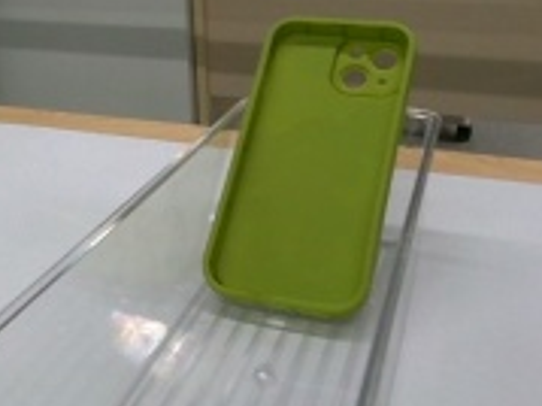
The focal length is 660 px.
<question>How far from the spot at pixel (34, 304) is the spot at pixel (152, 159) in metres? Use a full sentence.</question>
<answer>Going straight from the spot at pixel (152, 159) to the spot at pixel (34, 304) covers 0.291 m.</answer>
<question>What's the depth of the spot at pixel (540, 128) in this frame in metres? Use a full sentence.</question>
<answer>In this image, the depth of the spot at pixel (540, 128) is roughly 1.440 m.</answer>
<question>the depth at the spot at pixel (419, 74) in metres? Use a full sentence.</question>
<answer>Looking through the camera, the spot at pixel (419, 74) is about 1.466 m away.</answer>
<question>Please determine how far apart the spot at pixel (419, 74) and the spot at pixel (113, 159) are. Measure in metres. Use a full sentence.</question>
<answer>The spot at pixel (419, 74) and the spot at pixel (113, 159) are 1.119 m apart.</answer>
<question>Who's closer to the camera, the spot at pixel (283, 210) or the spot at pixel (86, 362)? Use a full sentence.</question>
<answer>Of the spot at pixel (283, 210) and the spot at pixel (86, 362), nearest the camera position is the spot at pixel (86, 362).</answer>
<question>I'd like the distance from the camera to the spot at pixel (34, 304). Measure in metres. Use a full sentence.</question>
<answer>The spot at pixel (34, 304) lies at roughly 0.179 m from the camera.</answer>
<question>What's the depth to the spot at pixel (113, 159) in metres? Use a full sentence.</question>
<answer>The range from the camera to the spot at pixel (113, 159) is 0.464 m.</answer>
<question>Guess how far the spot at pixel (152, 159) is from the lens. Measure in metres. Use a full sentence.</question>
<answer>The estimated depth of the spot at pixel (152, 159) from the camera is 0.463 m.</answer>
